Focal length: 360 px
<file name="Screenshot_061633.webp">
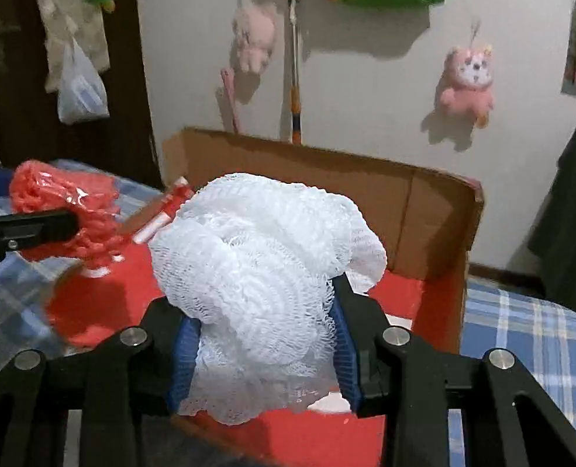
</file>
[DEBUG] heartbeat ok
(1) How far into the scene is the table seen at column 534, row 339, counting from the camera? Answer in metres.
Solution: Depth: 0.32 m.
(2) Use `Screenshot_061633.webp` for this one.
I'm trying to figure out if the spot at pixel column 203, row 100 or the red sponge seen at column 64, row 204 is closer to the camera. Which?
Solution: The red sponge seen at column 64, row 204 is the nearer one.
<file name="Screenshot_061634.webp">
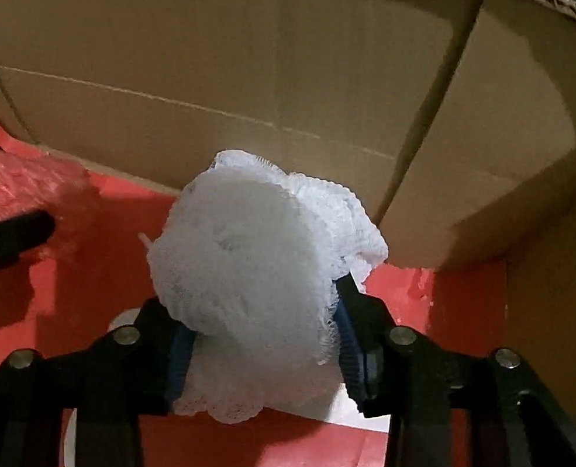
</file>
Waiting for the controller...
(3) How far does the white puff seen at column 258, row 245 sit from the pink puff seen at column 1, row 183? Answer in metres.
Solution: 0.13 m
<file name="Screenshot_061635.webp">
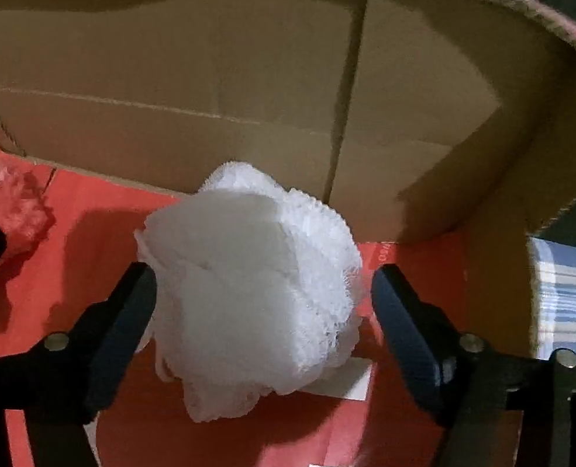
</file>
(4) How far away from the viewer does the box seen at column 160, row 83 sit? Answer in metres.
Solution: 0.12 m, roughly.
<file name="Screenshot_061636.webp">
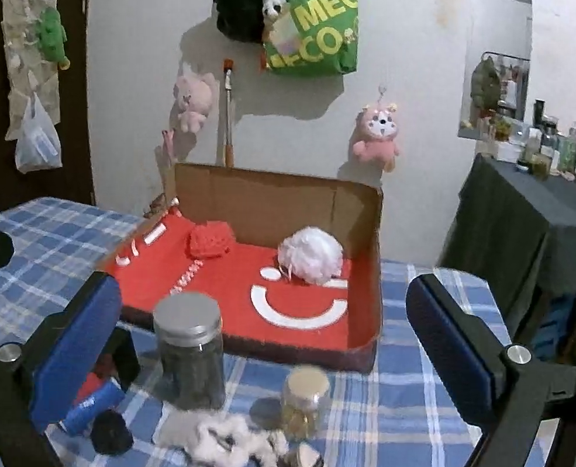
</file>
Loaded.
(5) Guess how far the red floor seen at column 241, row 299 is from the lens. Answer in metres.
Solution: Somewhere near 0.50 m.
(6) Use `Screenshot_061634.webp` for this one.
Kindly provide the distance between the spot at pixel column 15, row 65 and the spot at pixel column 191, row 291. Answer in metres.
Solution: I get 0.14 m.
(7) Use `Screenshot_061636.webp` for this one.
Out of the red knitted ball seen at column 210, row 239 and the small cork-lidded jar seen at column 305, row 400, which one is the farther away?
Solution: It's the red knitted ball.
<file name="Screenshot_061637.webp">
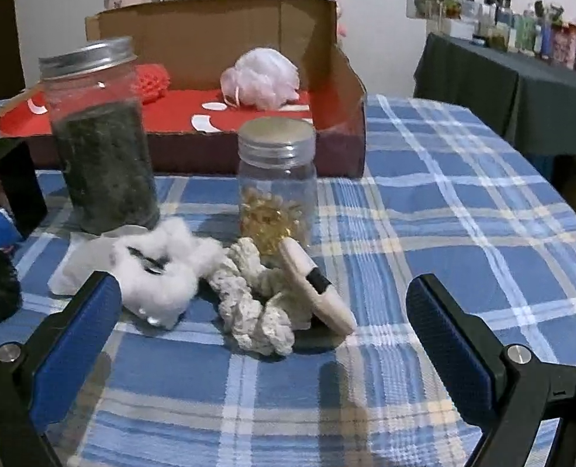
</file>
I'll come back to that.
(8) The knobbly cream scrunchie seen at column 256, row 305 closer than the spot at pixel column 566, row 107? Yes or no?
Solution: Yes.
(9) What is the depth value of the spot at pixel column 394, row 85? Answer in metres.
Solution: Roughly 1.32 m from the viewpoint.
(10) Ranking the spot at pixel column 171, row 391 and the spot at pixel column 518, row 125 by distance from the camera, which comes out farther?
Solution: The spot at pixel column 518, row 125, I'd say.
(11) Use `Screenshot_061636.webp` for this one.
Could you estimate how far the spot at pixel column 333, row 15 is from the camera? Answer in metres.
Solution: Roughly 1.03 m.
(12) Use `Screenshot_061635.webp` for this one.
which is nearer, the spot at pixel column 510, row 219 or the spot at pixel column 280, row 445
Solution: Pretty sure it's the spot at pixel column 510, row 219.
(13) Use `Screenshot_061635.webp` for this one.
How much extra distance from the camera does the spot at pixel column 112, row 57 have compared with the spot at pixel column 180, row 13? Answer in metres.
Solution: The gap is 0.02 m.
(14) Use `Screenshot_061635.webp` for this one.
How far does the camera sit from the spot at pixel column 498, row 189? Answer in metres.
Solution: 0.13 m from the camera.
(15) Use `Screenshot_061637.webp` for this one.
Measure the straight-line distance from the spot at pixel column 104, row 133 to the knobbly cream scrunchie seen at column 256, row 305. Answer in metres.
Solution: Estimated: 0.12 m.
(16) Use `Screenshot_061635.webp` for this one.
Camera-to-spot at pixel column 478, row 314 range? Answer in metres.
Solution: 0.13 m or so.
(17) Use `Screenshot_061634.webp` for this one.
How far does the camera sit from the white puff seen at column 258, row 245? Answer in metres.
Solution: It's 0.10 m away.
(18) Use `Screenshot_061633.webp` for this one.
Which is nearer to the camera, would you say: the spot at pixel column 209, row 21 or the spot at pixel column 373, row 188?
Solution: The spot at pixel column 373, row 188, by the look of it.
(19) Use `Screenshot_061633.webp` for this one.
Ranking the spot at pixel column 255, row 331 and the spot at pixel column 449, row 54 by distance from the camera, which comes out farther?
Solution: The spot at pixel column 449, row 54, I'd say.
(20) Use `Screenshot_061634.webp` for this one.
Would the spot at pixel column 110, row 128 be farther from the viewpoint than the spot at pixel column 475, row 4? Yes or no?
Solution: Yes.
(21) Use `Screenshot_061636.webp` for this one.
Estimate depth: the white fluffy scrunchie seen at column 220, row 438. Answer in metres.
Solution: The white fluffy scrunchie seen at column 220, row 438 sits about 0.29 m away.
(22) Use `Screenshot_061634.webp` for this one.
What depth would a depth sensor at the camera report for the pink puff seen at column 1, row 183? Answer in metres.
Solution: 0.13 m.
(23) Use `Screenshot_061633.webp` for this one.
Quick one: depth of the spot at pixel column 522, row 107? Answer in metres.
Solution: Close to 0.95 m.
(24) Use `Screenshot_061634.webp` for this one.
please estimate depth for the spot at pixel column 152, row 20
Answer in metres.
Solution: Approximately 0.09 m.
